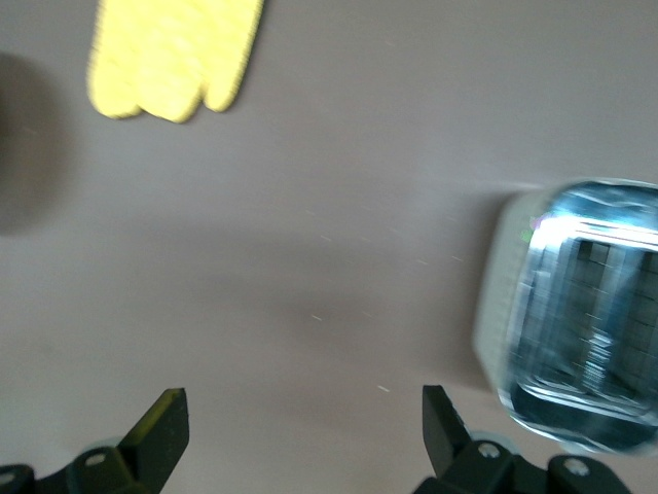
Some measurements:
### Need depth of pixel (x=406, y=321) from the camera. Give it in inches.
22.5 in from the camera.

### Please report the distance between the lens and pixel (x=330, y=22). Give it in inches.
Maybe 22.1 in.

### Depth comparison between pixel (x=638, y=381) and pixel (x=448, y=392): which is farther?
Farther: pixel (x=448, y=392)

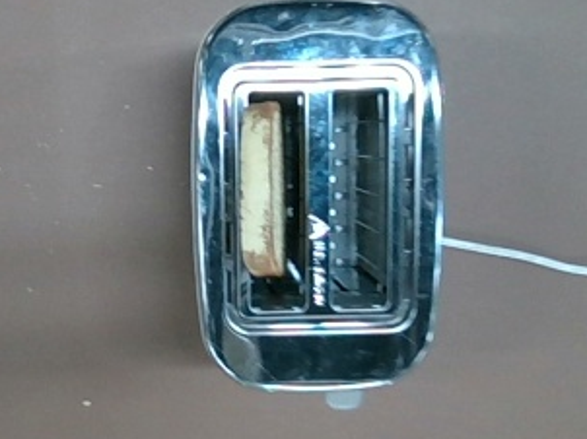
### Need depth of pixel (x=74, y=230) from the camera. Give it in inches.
25.0 in from the camera.

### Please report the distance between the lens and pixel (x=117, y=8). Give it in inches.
Maybe 24.3 in.

